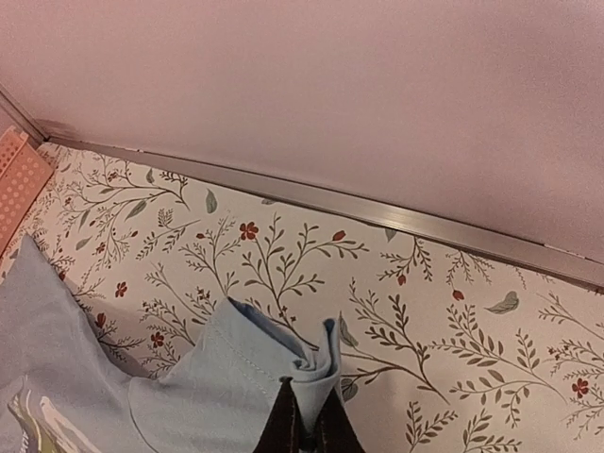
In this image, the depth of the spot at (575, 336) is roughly 17 cm.
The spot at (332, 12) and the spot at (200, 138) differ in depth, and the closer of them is the spot at (332, 12).
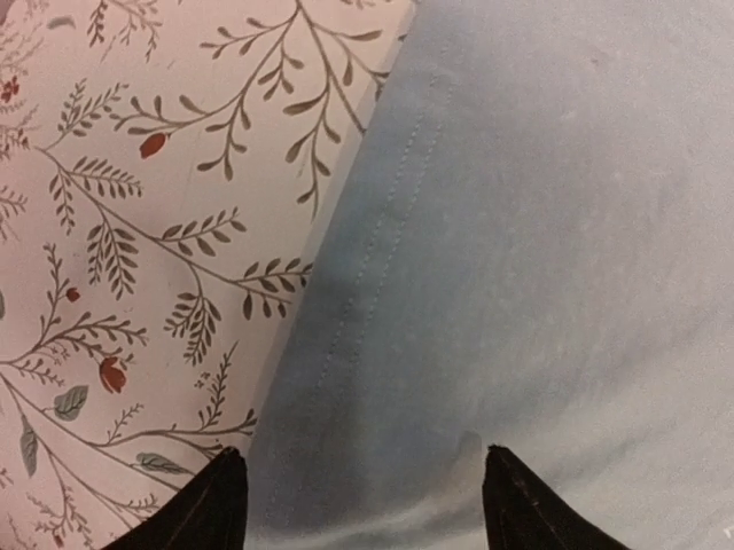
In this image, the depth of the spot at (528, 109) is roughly 11 cm.
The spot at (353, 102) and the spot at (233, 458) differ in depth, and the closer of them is the spot at (233, 458).
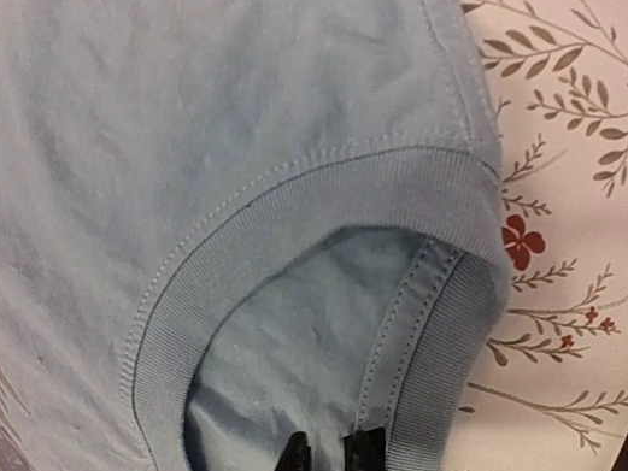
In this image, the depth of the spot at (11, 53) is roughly 12 cm.
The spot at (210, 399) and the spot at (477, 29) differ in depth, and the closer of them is the spot at (477, 29).
